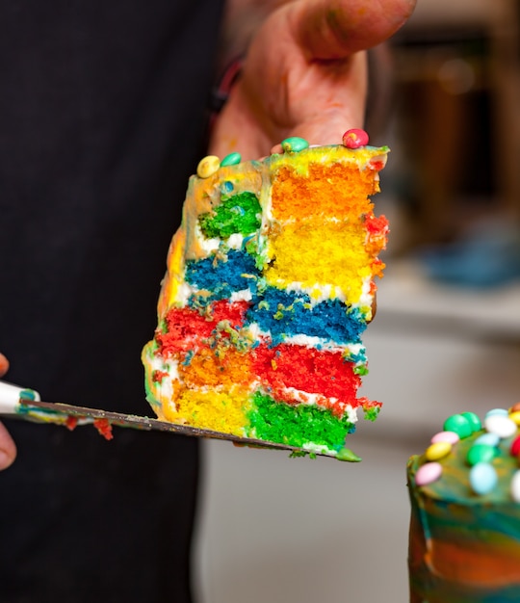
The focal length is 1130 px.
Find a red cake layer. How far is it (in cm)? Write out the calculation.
Location: (306, 371)
Opposite edges: (252, 358), (359, 383)
Apparent size = sqrt((359 - 252)**2 + (383 - 358)**2) = 110 px
Actual size ~ 5.5 cm
Depth = focal length * actual size / apparent size = 1130 * 5.5 / 110 = 56.5 cm
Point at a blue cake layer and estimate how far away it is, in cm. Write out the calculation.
Location: (304, 317)
Opposite edges: (251, 307), (365, 327)
Apparent size = sqrt((365 - 251)**2 + (327 - 307)**2) = 116 px
Actual size ~ 5.8 cm
Depth = focal length * actual size / apparent size = 1130 * 5.8 / 116 = 56.5 cm
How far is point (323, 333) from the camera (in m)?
0.563
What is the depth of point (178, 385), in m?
0.589
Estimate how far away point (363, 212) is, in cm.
55.1
